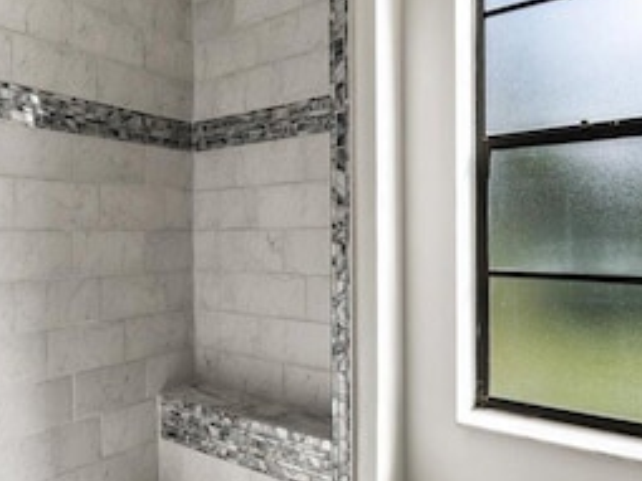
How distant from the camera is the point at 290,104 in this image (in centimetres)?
234

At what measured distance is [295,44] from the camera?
2.34 metres

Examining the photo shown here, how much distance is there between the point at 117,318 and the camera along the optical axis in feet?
7.20

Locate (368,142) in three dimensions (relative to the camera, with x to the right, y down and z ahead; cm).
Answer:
(12, -30, 189)

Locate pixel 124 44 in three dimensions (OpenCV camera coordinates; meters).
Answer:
(-0.79, -0.78, 2.25)

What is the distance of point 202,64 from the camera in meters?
2.56

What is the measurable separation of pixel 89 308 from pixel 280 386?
80 centimetres

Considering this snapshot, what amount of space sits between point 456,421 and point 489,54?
115 centimetres

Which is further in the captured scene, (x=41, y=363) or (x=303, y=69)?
(x=303, y=69)

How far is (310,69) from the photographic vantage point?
232 centimetres

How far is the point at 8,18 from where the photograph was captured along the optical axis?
1819mm

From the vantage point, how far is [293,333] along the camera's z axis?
233 centimetres

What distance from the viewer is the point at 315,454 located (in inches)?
78.3

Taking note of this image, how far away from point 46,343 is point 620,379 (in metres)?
1.74

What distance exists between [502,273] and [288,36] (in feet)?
3.87

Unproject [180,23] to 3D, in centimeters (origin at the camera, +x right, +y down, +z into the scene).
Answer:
(-63, -94, 251)

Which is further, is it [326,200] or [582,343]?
[326,200]

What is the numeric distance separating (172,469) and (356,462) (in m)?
0.83

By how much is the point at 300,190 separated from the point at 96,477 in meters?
1.32

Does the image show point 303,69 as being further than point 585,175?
Yes

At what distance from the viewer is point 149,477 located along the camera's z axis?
2323mm
